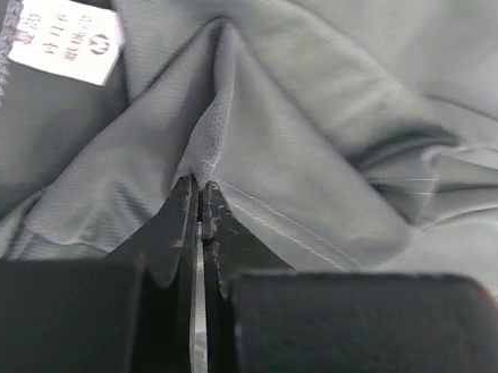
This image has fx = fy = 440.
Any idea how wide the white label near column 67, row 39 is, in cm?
3.0 cm.
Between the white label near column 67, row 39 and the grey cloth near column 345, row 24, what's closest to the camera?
The white label.
